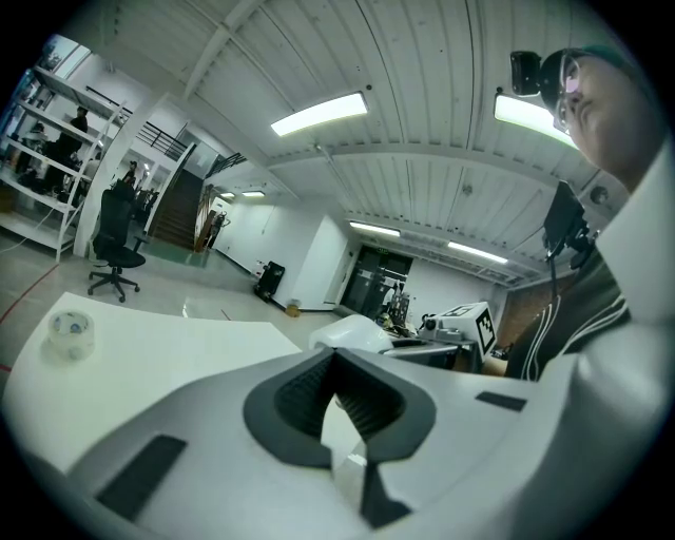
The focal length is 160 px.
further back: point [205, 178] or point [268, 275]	Point [205, 178].
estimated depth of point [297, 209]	3.30 meters.
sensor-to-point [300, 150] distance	1.98 meters.
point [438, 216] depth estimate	2.30 meters.
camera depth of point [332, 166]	2.06 meters.
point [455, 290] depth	3.34 meters.
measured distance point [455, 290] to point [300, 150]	4.31 meters.
